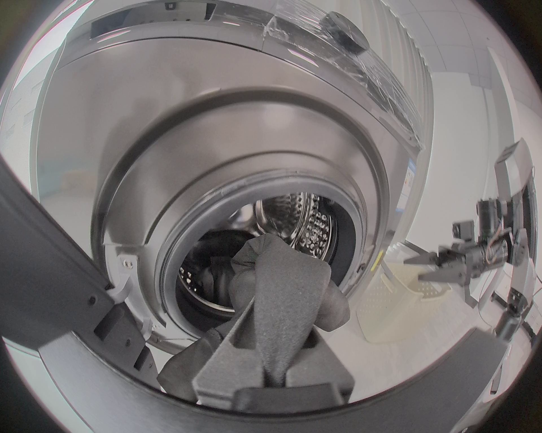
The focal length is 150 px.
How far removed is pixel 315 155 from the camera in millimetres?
138

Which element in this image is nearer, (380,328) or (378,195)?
(378,195)

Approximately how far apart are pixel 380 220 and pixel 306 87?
248mm

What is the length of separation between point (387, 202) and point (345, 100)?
189 millimetres

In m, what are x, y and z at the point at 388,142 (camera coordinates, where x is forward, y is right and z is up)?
(0.161, 0.170, 0.106)

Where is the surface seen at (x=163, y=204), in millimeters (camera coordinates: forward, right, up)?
(102, -86, 9)

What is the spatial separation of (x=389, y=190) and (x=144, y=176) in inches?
12.52

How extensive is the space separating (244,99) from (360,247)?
27.8cm

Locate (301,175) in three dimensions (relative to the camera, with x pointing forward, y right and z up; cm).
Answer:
(13.6, 3.0, 3.9)

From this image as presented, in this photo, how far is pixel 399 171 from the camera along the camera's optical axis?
0.198 meters

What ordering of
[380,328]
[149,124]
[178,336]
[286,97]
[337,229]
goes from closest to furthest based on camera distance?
[149,124]
[286,97]
[178,336]
[337,229]
[380,328]

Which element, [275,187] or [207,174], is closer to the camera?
[207,174]

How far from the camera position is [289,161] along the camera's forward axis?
0.426ft

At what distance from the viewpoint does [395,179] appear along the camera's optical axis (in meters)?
0.200

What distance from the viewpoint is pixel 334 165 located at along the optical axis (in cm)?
15.1

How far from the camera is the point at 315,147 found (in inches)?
5.27

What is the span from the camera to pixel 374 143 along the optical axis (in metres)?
0.151

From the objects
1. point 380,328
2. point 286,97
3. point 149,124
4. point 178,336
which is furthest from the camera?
point 380,328

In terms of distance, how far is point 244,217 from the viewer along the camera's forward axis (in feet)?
1.425

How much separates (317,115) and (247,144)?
7.3 centimetres

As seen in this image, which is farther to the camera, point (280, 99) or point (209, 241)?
point (209, 241)

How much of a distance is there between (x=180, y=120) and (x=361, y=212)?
241 millimetres

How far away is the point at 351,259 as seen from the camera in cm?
24.1
